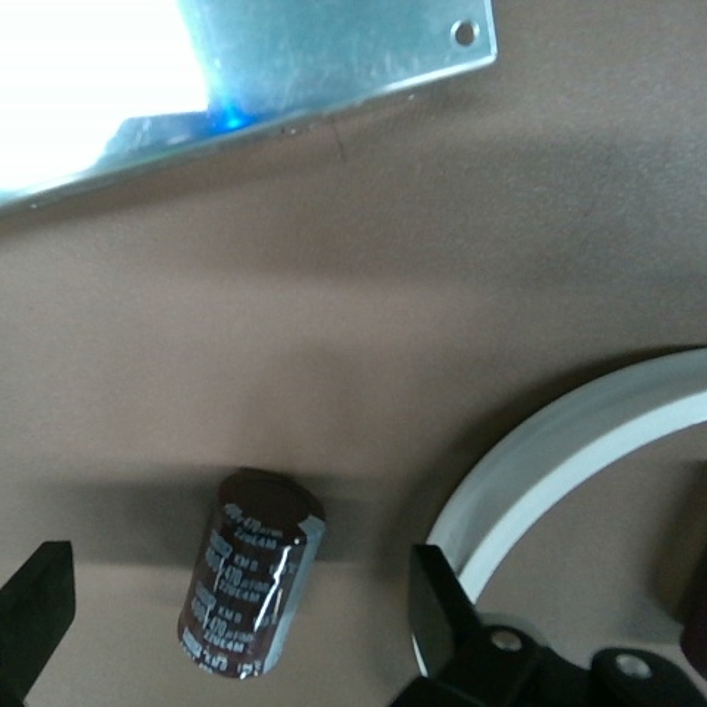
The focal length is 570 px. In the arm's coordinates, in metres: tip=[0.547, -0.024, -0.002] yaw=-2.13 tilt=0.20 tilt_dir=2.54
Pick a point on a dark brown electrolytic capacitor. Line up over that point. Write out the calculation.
Dark brown electrolytic capacitor: pixel (264, 533)
Going straight down, the gripper lands at: (241, 575)
Gap right in the picture ≈ 0.008 m
Gap up in the picture ≈ 0.027 m
Picture right, in the arm's axes = (cos(yaw), sin(yaw)) = (cos(-2.13), sin(-2.13)) = (-0.531, -0.848)
Picture up, in the arm's axes = (-sin(yaw), cos(yaw)) = (0.848, -0.531)
Move = gap right × picture right + gap up × picture up = 0.008 × (-0.531, -0.848) + 0.027 × (0.848, -0.531) = (0.019, -0.021) m
Target = tip + move = (0.547, -0.024) + (0.019, -0.021) = (0.566, -0.045) m
Length of the move = √(0.019² + (-0.021)²) = 0.028 m
Lined up before the move (within 0.02 m)? 0.028 ≥ 0.02, so no
